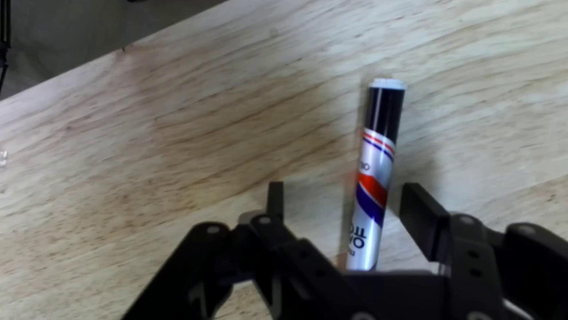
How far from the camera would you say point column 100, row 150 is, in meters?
Roughly 0.166 meters from the viewpoint.
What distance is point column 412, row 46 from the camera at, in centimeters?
It's 15.3 centimeters away.
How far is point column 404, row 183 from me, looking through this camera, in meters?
0.168 meters from the camera.
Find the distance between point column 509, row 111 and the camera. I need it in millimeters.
159 millimeters, roughly.
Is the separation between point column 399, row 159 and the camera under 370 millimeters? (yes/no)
Yes
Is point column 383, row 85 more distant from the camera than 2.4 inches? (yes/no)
Yes
